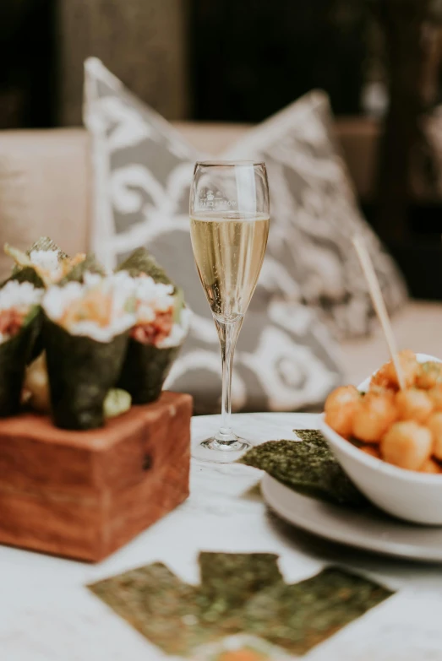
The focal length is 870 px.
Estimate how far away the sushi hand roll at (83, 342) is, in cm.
63.0
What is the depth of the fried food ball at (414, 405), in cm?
66.2
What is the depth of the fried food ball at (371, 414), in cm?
67.3
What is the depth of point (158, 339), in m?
0.706
